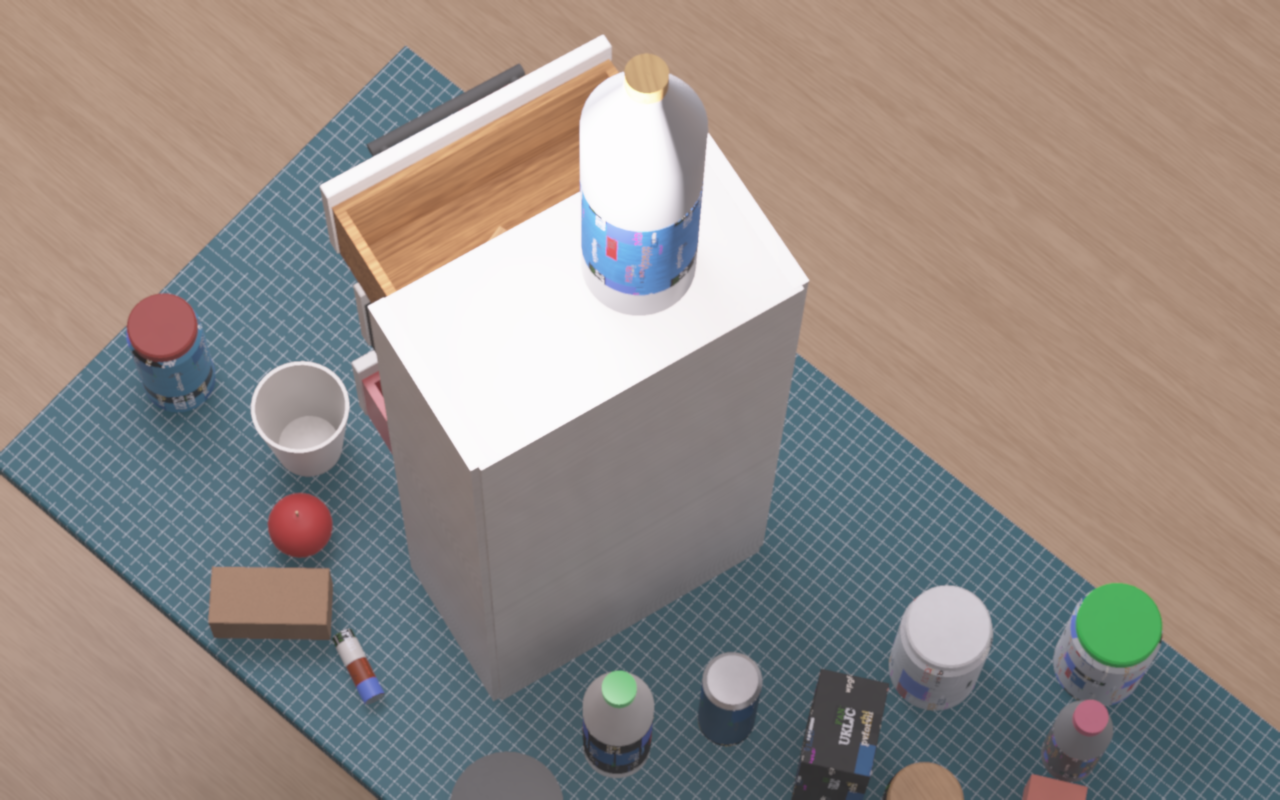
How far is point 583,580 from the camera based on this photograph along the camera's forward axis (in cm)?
267.1

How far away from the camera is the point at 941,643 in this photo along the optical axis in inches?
108.03

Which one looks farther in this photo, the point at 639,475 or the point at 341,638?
the point at 341,638

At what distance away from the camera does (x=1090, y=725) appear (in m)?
2.723

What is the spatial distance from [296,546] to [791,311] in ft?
2.287

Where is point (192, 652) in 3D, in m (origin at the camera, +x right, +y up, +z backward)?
(-0.514, -0.290, -3.548)

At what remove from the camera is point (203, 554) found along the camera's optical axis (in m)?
2.906

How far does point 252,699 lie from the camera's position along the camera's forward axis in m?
3.529

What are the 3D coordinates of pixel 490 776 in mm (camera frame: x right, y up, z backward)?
(-137, -345, -2830)

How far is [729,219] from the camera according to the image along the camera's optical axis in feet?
7.709

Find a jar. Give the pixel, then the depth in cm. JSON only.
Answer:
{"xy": [940, 648], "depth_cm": 274.2}

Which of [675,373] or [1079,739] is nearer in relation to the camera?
[675,373]

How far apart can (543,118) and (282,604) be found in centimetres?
62.2

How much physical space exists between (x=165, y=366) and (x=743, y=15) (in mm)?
1246

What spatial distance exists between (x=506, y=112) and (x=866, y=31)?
150.7 centimetres

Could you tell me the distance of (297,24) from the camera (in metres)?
3.843

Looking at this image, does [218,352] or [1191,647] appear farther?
[1191,647]

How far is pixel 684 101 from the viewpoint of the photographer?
2.090m
